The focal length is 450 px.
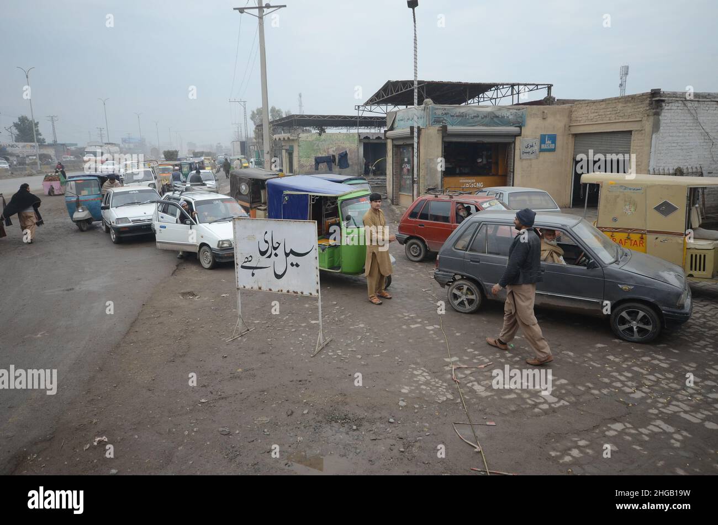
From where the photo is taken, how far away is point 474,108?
19125 mm

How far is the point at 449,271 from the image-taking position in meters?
7.87

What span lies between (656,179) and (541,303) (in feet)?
12.2

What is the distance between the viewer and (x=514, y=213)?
7465mm

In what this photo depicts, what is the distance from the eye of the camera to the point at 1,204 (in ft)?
49.9

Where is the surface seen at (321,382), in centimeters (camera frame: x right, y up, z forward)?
(-46, -146, 552)

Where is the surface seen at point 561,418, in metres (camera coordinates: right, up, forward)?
(2.06, -1.59, 4.62)

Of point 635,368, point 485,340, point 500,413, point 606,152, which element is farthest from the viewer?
point 606,152

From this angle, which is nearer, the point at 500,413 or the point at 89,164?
the point at 500,413

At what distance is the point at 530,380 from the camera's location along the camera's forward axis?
215 inches

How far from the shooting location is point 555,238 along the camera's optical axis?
6875 mm

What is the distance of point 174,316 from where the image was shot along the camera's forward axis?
8047mm

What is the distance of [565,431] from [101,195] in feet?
62.6

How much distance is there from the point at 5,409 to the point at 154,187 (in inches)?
708

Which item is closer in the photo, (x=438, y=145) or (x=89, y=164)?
(x=438, y=145)

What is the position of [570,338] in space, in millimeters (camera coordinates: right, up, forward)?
(3094, -1113, 6625)

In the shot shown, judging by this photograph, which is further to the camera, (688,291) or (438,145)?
(438,145)

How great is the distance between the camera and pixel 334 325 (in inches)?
293

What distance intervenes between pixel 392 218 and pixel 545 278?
1265 centimetres

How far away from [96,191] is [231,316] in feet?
45.1

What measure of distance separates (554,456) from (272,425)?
8.80 ft

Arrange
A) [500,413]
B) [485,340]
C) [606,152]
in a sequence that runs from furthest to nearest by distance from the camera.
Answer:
[606,152] > [485,340] > [500,413]

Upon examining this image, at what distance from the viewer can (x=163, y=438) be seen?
4.40m
